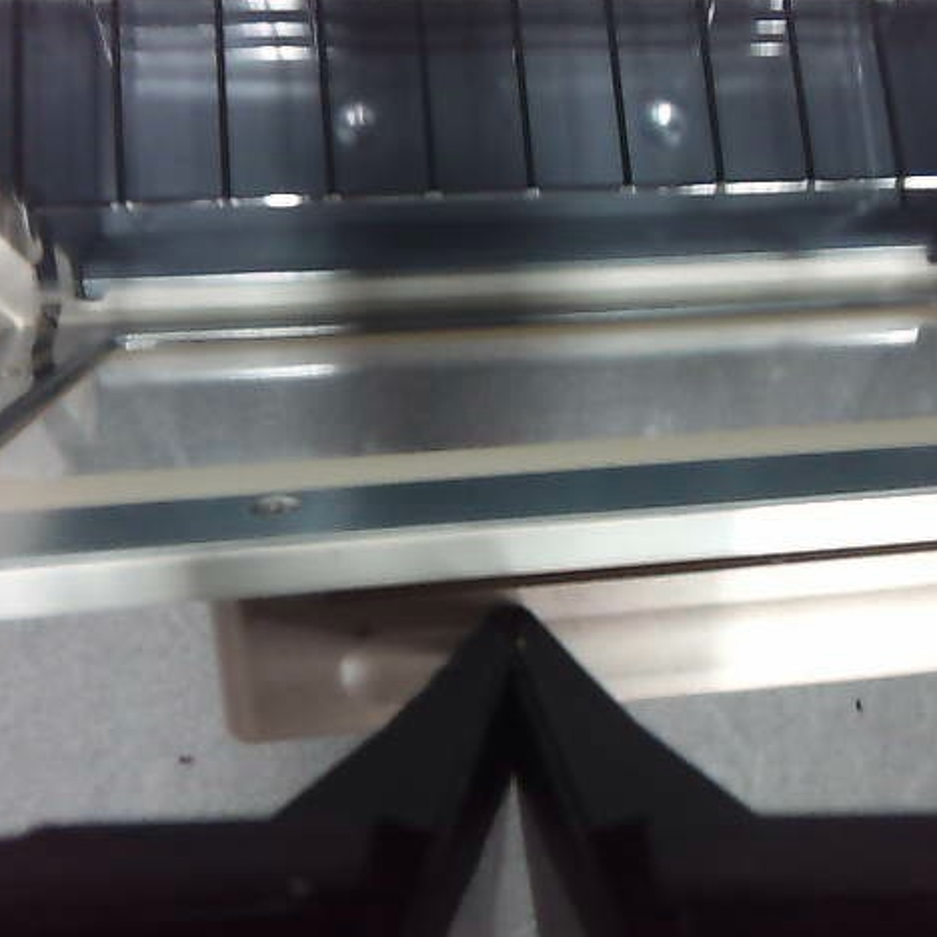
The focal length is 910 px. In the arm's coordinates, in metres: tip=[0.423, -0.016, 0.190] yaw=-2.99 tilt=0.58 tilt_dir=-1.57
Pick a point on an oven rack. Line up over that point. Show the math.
Oven rack: at (515, 95)
Where the gripper would land: (470, 668)
Offset right in the picture: about 0.013 m
Offset up in the picture: about 0.163 m
Picture right, in the arm's axes = (cos(yaw), sin(yaw)) = (cos(-2.99), sin(-2.99)) = (-0.989, -0.151)
Picture up, in the arm's axes = (-sin(yaw), cos(yaw)) = (0.151, -0.989)
Move = offset right * picture right + offset up * picture up = 0.013 * (-0.989, -0.151) + 0.163 * (0.151, -0.989) = (0.012, -0.163) m
Goal = tip + move = (0.423, -0.016) + (0.012, -0.163) = (0.435, -0.179) m
Length of the move = sqrt(0.012^2 + (-0.163)^2) = 0.163 m
Lined up to begin with (within 0.02 m)? 0.163 >= 0.02, so no
